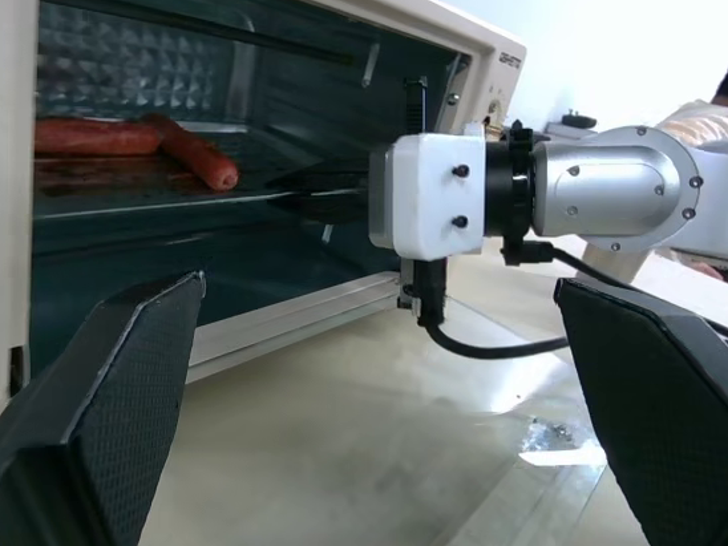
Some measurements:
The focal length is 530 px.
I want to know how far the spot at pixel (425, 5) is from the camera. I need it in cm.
around 23.6 cm
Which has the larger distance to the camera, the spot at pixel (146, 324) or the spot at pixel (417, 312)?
the spot at pixel (417, 312)
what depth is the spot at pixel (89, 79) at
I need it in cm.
around 36.0 cm
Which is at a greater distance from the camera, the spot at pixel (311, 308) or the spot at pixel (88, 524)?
the spot at pixel (311, 308)
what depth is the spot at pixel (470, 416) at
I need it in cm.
around 30.9 cm
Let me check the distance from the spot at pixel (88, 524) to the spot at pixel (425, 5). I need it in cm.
around 24.0 cm
